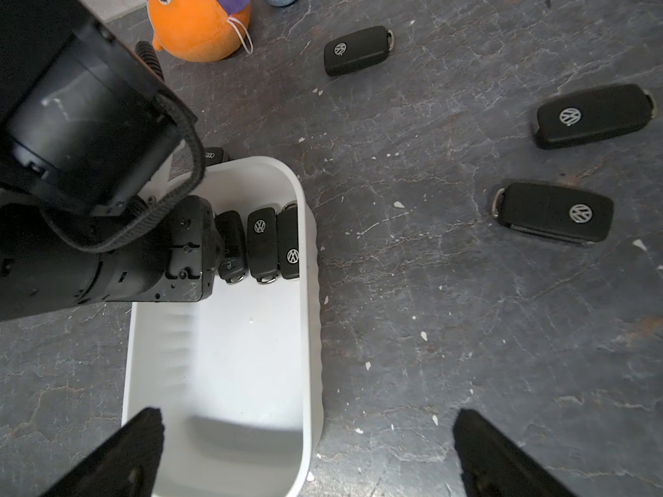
[request] Estimate the camera's range to point (170,459). Measure in centimeters. Tell me briefly.
[reply] The camera's distance to point (170,459) comes out to 24.5 cm.
[request] I want the one farther from the camera, point (113,373) or point (415,197). Use a full sentence.
[reply] In this photo, of point (113,373) and point (415,197), the more distant one is point (113,373).
[request] Which of point (533,337) or point (197,437) is the shorter distance from the camera? Use a full sentence.
[reply] Looking at point (533,337) and point (197,437), the camera sits closer to point (533,337).
